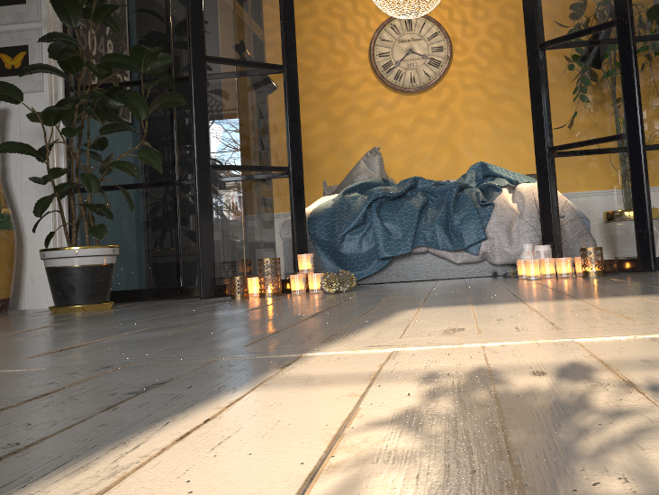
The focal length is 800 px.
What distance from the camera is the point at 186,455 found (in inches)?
28.8

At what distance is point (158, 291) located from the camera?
4449 mm

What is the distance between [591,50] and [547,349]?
2971 mm

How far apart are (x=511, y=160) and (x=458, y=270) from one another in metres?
2.38

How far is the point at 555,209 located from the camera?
4072 millimetres

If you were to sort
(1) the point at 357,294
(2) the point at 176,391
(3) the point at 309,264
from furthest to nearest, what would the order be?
(3) the point at 309,264
(1) the point at 357,294
(2) the point at 176,391

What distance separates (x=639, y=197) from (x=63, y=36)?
9.47 ft

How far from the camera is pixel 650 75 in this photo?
4.04m

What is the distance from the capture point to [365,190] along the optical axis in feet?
16.8

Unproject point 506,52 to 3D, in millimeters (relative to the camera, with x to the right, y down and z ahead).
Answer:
(1540, -1692, 6765)

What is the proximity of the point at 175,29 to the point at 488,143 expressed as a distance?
10.7 feet

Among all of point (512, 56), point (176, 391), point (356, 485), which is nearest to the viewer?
point (356, 485)

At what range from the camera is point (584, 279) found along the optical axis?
138 inches

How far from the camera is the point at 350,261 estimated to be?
15.4ft

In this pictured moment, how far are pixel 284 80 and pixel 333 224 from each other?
2.99 ft

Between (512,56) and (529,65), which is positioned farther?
(512,56)

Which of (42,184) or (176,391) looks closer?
(176,391)

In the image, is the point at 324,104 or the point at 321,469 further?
the point at 324,104

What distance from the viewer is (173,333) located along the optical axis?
2143 millimetres

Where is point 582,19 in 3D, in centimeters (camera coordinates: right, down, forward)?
(127, -114, 387)

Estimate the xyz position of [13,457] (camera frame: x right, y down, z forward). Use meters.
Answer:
(-0.30, 0.20, 0.79)

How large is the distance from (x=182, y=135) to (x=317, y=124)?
8.91 ft

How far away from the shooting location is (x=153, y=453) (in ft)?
2.47
